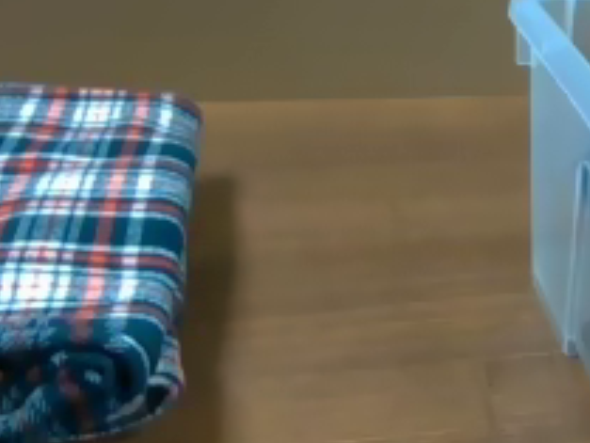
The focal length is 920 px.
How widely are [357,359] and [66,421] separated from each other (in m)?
0.116

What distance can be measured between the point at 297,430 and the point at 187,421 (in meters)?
0.042

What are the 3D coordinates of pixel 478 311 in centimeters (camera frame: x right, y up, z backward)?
(8.3, -4.1, -40.7)

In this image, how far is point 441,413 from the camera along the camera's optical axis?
35.3cm

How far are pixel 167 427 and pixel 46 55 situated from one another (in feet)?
1.065

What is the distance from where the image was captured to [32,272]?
1.178ft

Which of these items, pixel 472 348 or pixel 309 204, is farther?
pixel 309 204

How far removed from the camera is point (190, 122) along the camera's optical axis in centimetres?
48.2

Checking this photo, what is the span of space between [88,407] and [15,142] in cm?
16.1

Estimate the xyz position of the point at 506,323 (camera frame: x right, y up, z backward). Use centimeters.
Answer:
(9.4, -4.5, -39.9)

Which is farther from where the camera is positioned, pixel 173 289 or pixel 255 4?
pixel 255 4

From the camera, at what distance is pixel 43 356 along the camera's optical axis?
1.062 feet

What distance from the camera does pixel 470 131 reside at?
1.856ft

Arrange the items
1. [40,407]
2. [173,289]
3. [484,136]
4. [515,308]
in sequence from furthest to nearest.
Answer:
[484,136] → [515,308] → [173,289] → [40,407]

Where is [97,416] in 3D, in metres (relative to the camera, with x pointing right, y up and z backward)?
(-0.065, -0.067, -0.333)

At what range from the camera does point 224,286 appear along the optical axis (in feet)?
1.434

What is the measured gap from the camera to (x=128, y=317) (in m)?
0.336

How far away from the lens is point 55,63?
0.612 metres

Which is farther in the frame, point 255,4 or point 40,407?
point 255,4

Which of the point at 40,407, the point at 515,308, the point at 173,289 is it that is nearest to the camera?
the point at 40,407

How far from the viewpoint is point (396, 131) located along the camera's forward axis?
1.869 feet

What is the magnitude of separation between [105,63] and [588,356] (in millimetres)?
377

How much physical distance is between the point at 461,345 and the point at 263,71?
0.283 metres
